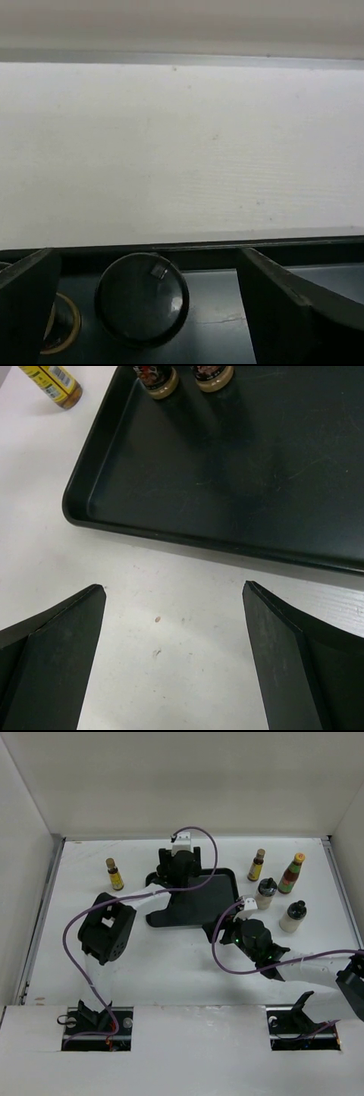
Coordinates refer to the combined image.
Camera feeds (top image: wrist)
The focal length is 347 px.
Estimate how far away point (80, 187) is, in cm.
28.3
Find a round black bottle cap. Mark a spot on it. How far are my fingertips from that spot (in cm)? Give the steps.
Where the fingertips would meet: at (146, 256), depth ≈ 14.9 cm
Round black bottle cap: at (142, 298), depth ≈ 14.8 cm
Forward = object depth − fingertip depth = 14.8 − 14.9 = -0.1 cm
Right of the fingertips ≈ -0.2 cm
Down from the fingertips ≈ 1.8 cm
Total distance = √(forward² + right² + down²) = √((-0.1)² + (-0.2)² + 1.8²) = 1.8 cm
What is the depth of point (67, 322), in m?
0.225
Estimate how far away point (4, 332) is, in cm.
9.9
